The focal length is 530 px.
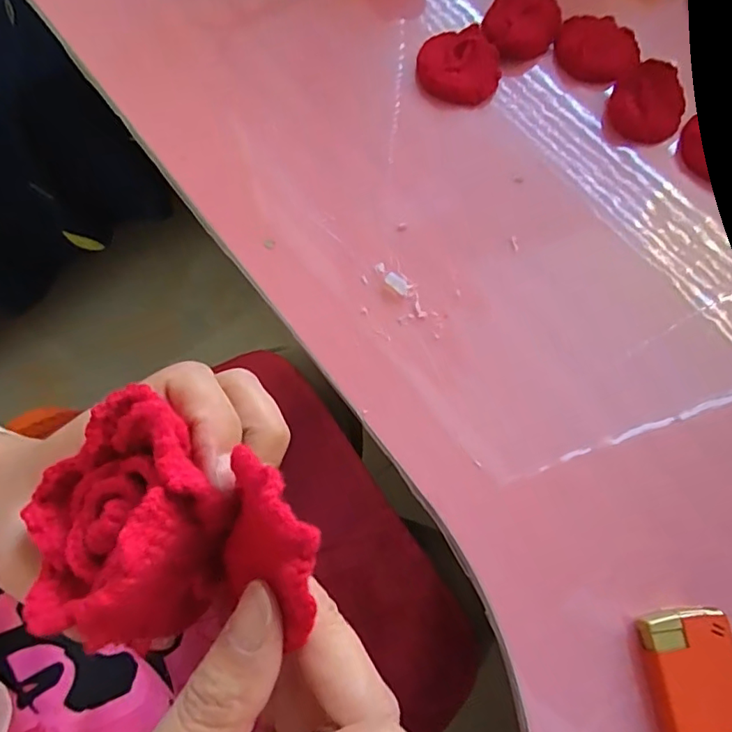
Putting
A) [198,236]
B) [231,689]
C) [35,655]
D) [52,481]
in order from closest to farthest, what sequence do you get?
[231,689], [52,481], [35,655], [198,236]

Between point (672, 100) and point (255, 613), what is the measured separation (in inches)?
14.17

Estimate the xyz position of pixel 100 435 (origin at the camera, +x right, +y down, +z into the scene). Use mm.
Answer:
(-83, 22, 166)

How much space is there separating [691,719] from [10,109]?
0.98m

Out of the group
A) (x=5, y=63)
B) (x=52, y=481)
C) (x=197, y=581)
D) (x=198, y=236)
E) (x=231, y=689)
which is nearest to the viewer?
(x=231, y=689)

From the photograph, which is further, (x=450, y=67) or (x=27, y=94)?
(x=27, y=94)

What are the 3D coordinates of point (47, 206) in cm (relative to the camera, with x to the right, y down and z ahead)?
(-52.1, -26.1, 86.1)

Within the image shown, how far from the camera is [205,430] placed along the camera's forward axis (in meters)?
0.16

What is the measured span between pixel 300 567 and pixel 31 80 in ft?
2.96

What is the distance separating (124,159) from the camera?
2.899ft

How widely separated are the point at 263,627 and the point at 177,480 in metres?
0.04

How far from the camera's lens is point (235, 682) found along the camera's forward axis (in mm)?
126

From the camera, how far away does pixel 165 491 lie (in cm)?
14.1

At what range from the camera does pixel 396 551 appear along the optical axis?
1.668 ft

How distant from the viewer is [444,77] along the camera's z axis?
0.33 metres

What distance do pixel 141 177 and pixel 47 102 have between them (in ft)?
0.57

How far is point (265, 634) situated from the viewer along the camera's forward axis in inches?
5.03

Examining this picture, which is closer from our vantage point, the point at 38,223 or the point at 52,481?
the point at 52,481

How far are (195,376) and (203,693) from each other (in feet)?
0.30

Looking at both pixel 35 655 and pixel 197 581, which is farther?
pixel 35 655

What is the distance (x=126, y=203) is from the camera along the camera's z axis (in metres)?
0.93

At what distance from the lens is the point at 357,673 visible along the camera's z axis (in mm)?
135

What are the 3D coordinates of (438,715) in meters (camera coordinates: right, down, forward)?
(0.062, 0.300, 0.452)
